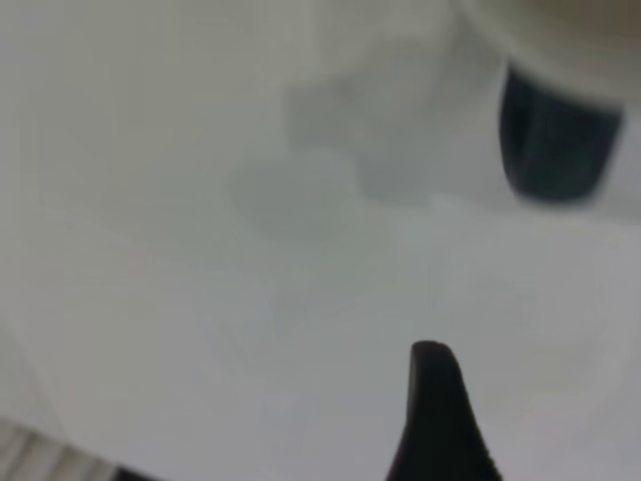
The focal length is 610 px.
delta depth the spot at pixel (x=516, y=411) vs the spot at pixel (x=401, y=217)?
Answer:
approximately 5.4 centimetres
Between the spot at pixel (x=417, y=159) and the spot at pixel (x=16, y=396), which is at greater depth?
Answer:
the spot at pixel (x=16, y=396)
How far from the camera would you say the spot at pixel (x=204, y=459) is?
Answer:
approximately 39.2 centimetres
